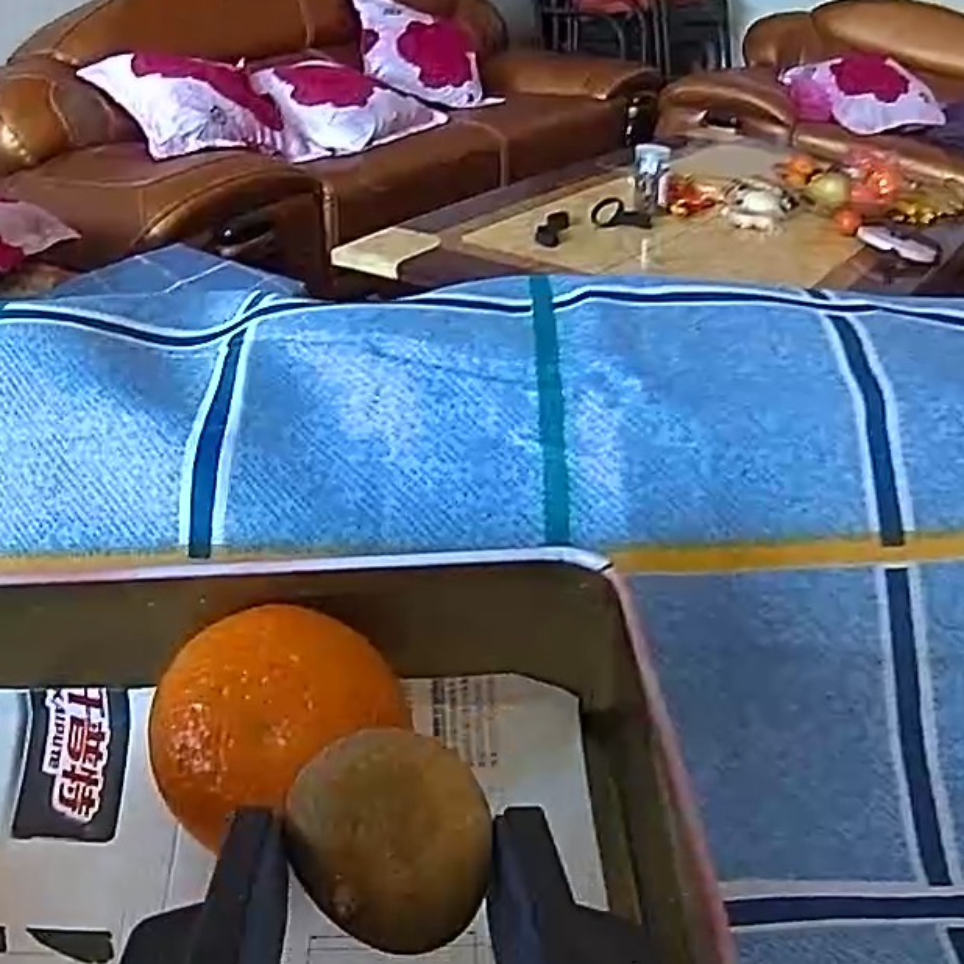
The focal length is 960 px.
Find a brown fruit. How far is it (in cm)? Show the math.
Location: (387, 811)
Edges: (388, 729), (388, 952)
Size in the image = 952 - 729 = 223 px
Physical size ≈ 2.7 cm
Depth = focal length × physical size / size in the image = 960 × 2.7 / 223 = 11.6 cm
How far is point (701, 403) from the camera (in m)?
0.208
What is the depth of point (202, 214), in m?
1.766
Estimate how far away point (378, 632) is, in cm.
18.7
